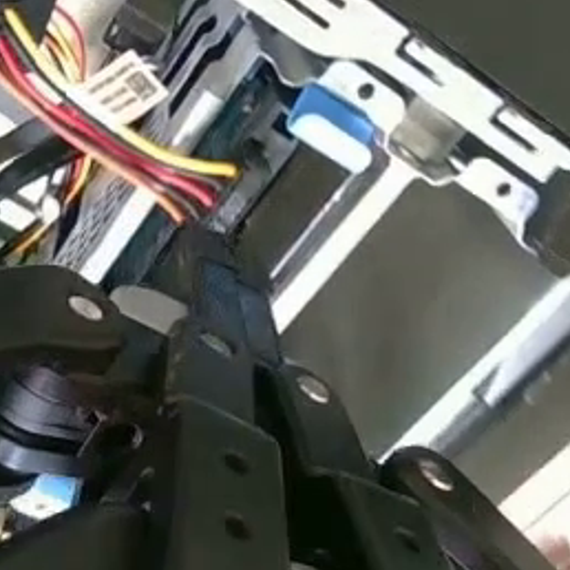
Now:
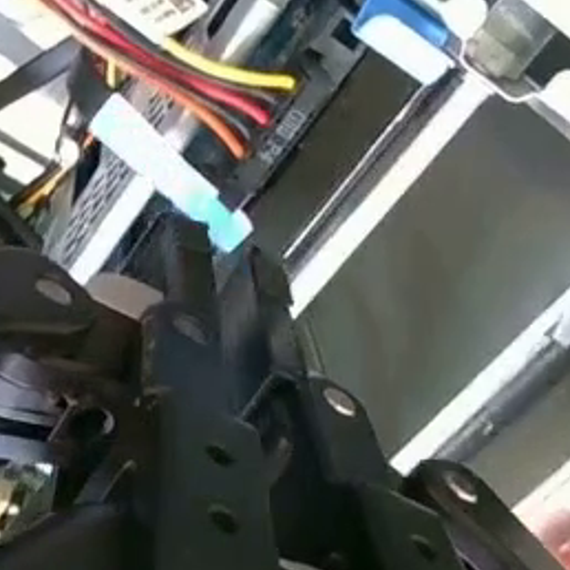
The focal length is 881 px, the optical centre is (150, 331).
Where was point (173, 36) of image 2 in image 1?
[131, 125]
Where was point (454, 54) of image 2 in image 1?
[379, 144]
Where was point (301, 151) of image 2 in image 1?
[247, 226]
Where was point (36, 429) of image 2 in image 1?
moved
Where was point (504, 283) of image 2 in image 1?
[450, 338]
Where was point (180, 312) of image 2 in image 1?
moved
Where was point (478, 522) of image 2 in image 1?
on the gripper
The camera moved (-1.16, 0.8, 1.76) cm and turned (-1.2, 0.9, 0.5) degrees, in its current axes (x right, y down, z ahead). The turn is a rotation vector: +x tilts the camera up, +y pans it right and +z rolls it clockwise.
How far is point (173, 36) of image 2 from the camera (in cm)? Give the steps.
Same point in image 1: (131, 125)
Lens distortion: small
With the camera's turn undone = (131, 125) rotated by (1.2, -0.9, -0.5) degrees = (115, 106)
Disparity in y = 106 - 36 = 70 px
Pixels from centre = 106 - 331 = -225 px
Depth = (focal length · move down - pixels from centre · move ahead) / disparity = (881 · 0.8 - (-225) · 1.76) / 70 = (704.8 - (-396)) / 70 = 1100.8 / 70 = 15.7 cm
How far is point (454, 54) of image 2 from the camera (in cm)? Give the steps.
Same point in image 1: (379, 144)
Lens distortion: small
With the camera's turn undone = (379, 144) rotated by (1.2, -0.9, -0.5) degrees = (364, 123)
Disparity in x = 364 - 454 = -90 px
Pixels from centre = 364 - 150 = 214 px
Depth = (focal length · move right - pixels from centre · move ahead) / disparity = (881 · (-1.16) - 214 · 1.76) / (-90) = (-1021.96 - 376.64) / (-90) = -1398.6 / (-90) = 15.5 cm
